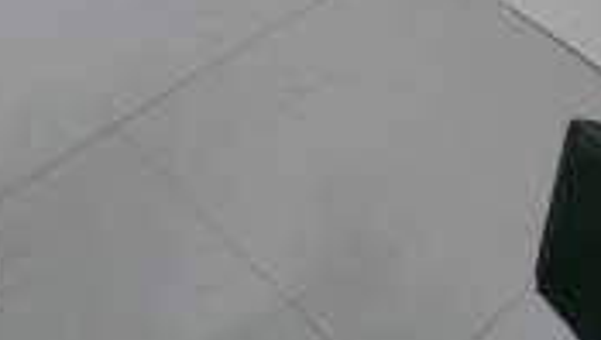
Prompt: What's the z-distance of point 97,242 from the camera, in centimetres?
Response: 15.9 centimetres.

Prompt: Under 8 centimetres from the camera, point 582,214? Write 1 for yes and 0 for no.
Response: 0

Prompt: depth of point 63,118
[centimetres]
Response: 17.8 centimetres.

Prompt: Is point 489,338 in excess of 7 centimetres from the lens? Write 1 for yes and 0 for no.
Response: 1

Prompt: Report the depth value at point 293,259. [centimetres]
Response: 16.3 centimetres.

